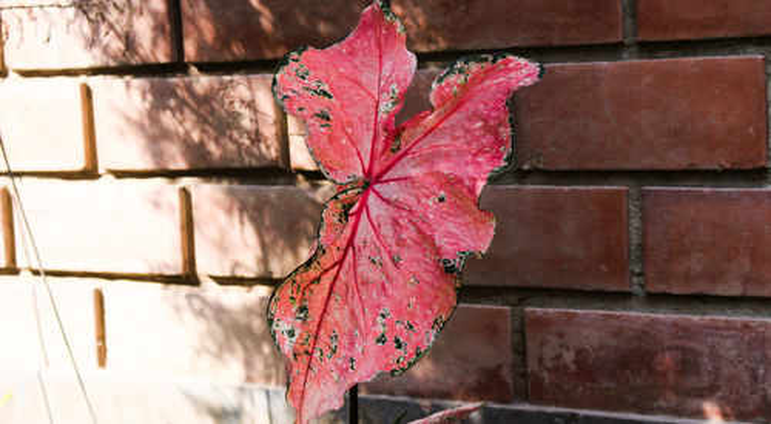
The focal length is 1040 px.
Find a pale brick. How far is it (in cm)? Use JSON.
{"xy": [190, 333], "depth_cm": 110.5}
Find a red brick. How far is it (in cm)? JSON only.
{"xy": [187, 124], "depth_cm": 107.8}
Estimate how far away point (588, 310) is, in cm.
98.6
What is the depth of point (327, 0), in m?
1.022
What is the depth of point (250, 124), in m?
1.058
